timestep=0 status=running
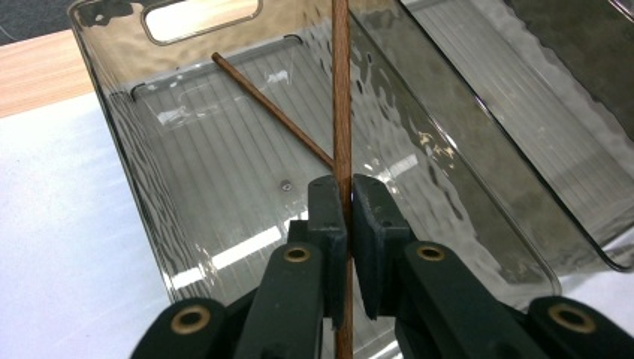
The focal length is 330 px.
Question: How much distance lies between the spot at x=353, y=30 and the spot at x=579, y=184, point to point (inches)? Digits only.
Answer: 8.5

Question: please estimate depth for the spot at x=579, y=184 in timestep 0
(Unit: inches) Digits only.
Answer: 10.1

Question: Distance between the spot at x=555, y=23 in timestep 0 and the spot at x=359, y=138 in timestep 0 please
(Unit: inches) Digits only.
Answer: 8.1

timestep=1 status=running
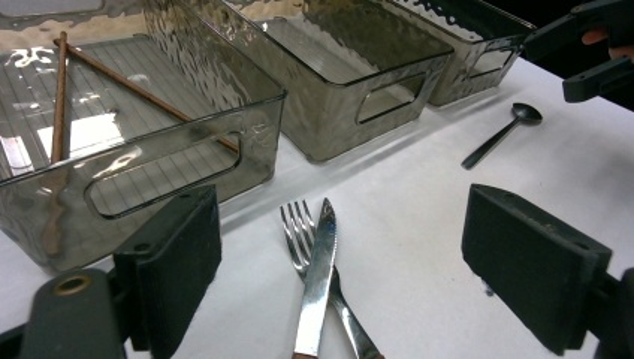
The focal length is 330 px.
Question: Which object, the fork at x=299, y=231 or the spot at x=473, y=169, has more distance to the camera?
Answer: spot at x=473, y=169

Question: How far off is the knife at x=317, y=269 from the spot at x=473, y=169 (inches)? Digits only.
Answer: 7.5

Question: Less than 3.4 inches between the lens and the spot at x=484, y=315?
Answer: no

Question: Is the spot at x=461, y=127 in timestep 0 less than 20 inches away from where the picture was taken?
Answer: yes

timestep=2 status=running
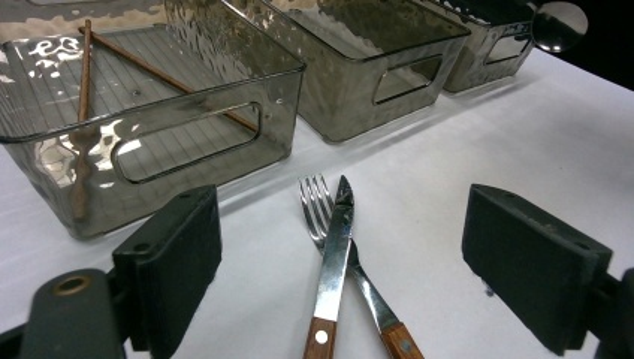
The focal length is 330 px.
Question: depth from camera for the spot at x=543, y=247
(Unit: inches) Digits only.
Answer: 2.8

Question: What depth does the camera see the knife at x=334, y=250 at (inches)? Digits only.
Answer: 7.7

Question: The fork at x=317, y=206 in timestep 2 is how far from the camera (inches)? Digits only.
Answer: 8.9

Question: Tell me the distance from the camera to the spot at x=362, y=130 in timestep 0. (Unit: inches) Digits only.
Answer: 10.0

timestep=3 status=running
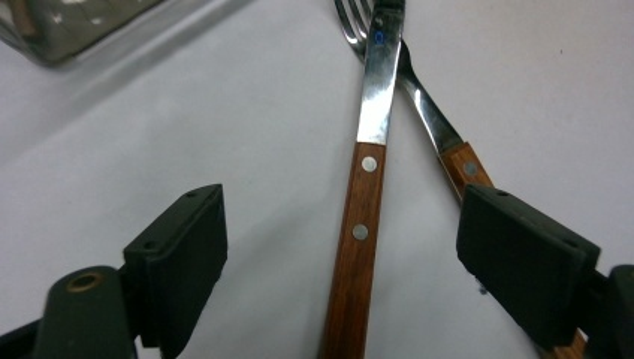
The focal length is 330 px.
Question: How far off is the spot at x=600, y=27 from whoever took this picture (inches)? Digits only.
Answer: 6.5

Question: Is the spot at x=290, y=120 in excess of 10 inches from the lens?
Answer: no

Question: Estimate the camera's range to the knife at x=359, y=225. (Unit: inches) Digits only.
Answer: 5.1

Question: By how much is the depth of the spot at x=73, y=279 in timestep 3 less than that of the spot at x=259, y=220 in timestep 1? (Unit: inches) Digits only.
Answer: 6.4

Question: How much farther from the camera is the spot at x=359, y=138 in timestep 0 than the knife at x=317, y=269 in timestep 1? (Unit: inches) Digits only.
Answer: 2.1

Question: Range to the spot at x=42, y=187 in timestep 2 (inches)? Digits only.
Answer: 5.7

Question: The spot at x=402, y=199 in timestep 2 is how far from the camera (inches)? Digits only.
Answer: 9.6

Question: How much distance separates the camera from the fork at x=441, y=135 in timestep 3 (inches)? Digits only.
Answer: 5.5

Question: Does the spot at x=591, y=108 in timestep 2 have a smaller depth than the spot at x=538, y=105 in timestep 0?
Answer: no

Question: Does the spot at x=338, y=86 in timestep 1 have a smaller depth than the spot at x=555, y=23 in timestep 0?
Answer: yes

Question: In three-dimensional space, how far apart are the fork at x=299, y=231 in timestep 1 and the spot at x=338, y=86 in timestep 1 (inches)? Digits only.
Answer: 4.0

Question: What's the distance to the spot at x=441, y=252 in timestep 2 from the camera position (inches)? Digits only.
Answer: 8.5

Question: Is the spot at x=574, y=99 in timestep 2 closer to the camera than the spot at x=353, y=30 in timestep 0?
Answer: no

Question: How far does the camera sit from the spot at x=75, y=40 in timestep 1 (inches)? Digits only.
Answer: 12.8

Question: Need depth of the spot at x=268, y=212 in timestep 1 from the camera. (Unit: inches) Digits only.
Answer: 9.1

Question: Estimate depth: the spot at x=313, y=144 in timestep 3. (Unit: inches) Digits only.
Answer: 5.6

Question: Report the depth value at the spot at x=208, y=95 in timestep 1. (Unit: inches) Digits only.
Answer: 11.6

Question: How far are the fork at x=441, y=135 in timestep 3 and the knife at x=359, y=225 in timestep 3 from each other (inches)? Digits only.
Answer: 2.1

